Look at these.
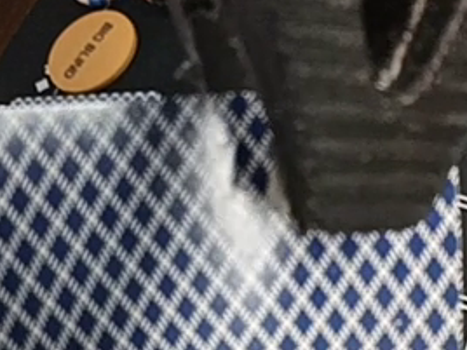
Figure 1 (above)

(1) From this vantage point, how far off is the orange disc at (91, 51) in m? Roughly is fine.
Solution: About 0.28 m
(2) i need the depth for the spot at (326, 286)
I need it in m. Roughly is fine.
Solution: About 0.07 m
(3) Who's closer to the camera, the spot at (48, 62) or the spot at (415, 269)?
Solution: The spot at (415, 269)
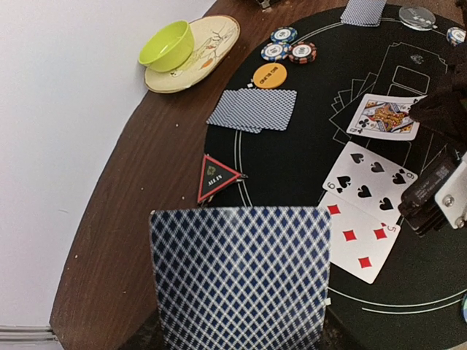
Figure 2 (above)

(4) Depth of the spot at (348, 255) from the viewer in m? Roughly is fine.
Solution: About 0.21 m
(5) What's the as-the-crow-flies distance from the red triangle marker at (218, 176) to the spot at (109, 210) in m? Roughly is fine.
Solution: About 0.22 m
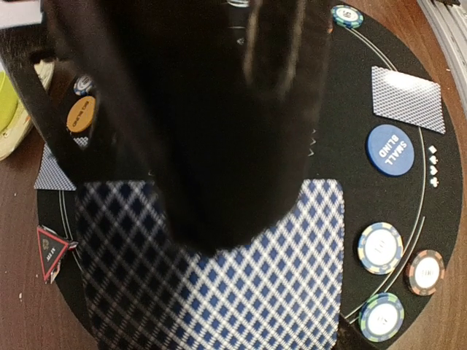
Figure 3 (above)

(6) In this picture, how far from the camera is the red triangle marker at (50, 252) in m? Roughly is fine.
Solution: About 0.20 m
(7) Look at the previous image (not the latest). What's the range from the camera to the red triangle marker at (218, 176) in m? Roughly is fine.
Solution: About 0.29 m
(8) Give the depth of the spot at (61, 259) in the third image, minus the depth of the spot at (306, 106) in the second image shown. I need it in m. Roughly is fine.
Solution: -0.08 m
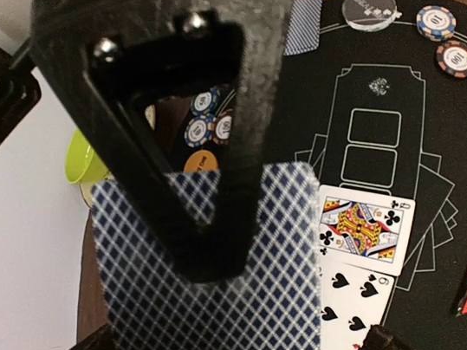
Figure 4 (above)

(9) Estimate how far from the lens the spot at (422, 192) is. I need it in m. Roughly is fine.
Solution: About 0.20 m
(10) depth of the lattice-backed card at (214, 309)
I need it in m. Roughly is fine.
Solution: About 0.07 m
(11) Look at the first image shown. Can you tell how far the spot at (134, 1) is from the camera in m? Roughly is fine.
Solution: About 0.29 m
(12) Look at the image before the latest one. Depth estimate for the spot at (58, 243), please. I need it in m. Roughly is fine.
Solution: About 0.20 m
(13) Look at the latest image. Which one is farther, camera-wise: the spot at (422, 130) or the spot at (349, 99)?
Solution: The spot at (349, 99)
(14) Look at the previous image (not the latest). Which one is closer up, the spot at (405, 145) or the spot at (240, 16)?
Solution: The spot at (405, 145)
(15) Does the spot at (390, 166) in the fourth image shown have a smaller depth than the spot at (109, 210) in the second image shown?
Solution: Yes
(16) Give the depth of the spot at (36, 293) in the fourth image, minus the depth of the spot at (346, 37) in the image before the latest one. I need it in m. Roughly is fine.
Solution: 0.15 m
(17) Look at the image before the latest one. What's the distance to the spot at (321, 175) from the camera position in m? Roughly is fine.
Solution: About 0.19 m
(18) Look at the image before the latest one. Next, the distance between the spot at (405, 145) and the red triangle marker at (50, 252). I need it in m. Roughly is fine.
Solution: About 0.37 m
